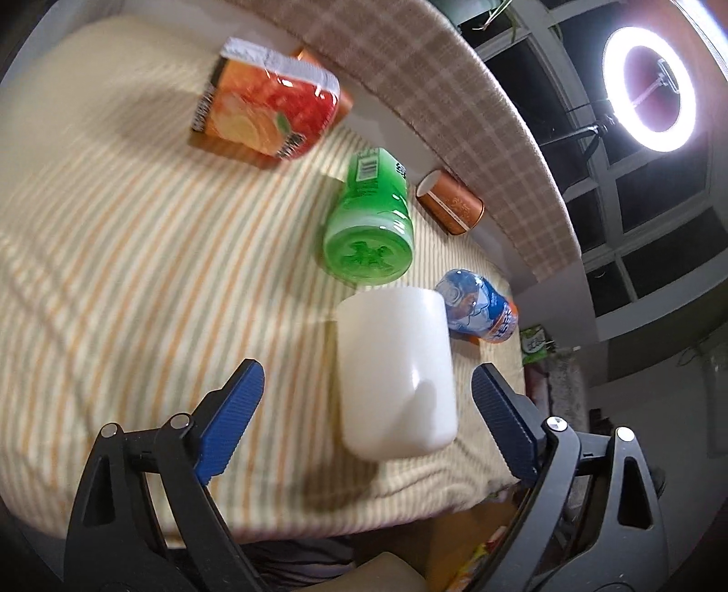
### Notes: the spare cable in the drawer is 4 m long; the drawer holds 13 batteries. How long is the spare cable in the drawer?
4 m

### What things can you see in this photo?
A plain white rounded object, a green bottle, a blue-labelled bottle, a brown paper cup, a red and orange package, striped and checked cloth, a ring light, windows and a gripper.

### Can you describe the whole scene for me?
A gripper with two dark jaws is held over a surface covered with a striped cloth, where a few containers and a colourful package are lying. Past the edge of the surface there are dark window panes and a bright light. The view is tilted, so the room appears at an angle.

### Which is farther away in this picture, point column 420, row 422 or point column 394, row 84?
Point column 394, row 84 is the farther one.

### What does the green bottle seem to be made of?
Plastic

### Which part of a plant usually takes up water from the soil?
The roots

